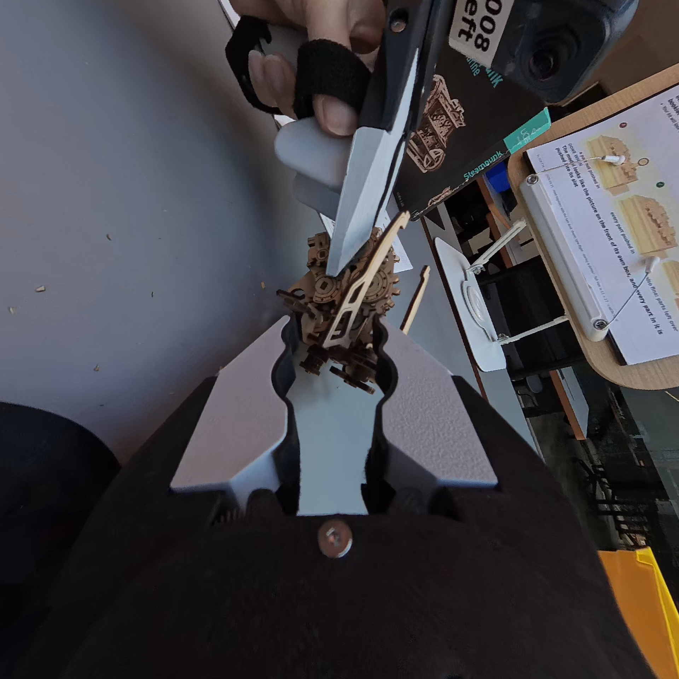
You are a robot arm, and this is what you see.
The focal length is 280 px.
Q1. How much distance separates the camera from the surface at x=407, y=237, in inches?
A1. 14.9 in

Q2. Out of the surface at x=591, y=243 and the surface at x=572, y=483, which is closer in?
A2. The surface at x=591, y=243

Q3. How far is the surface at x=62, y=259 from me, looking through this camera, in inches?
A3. 4.2 in

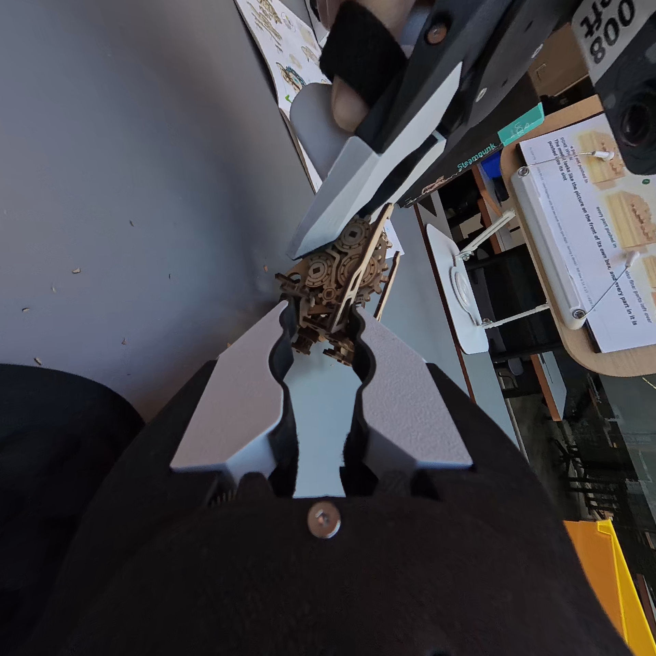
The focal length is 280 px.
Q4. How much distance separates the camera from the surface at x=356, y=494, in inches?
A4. 7.1 in

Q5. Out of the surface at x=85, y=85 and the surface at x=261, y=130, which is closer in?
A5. The surface at x=85, y=85

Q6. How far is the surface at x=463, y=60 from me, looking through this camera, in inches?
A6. 3.9 in

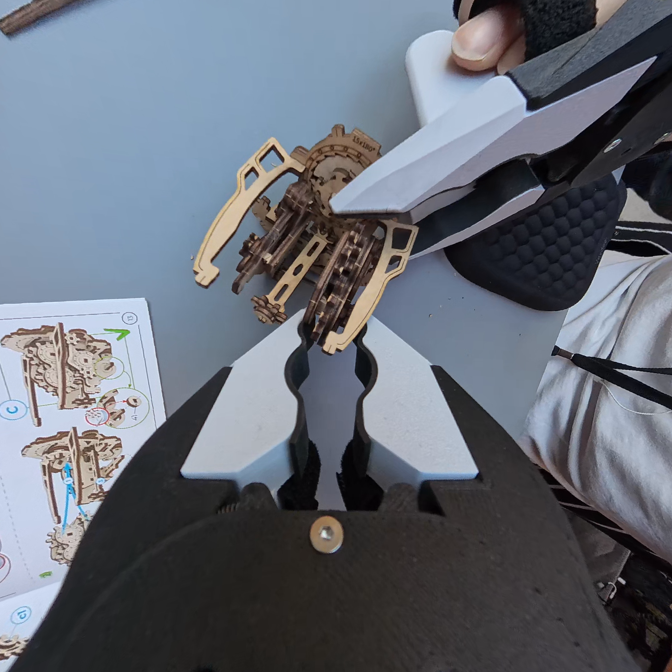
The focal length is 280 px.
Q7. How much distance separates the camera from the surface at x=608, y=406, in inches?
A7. 12.4 in

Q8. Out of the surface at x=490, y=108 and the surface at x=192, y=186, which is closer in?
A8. The surface at x=490, y=108

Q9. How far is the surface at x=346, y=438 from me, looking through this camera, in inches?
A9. 8.5 in

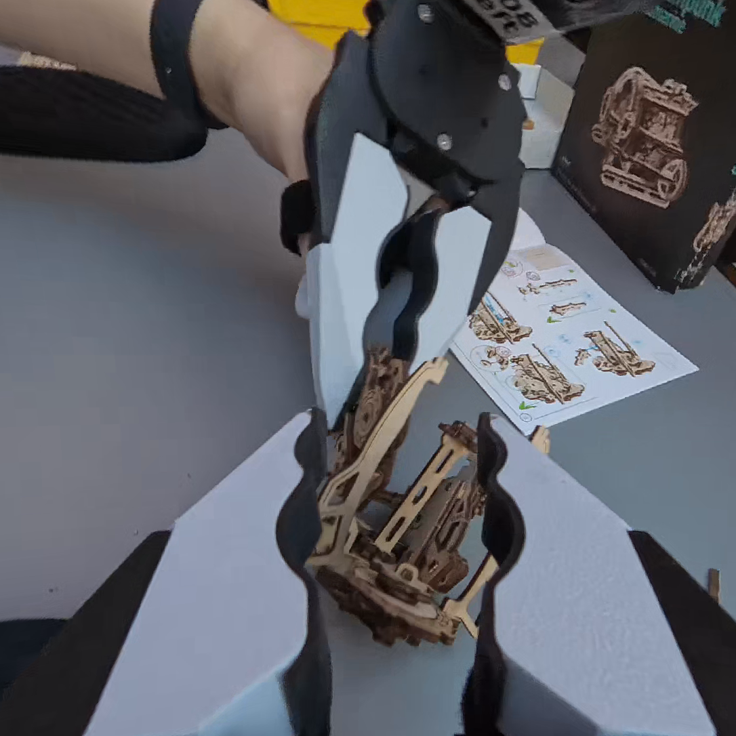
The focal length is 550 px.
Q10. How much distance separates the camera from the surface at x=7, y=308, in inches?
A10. 12.5 in

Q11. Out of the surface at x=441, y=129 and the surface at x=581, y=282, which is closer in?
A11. The surface at x=441, y=129

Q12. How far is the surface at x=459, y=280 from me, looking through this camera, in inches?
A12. 8.9 in

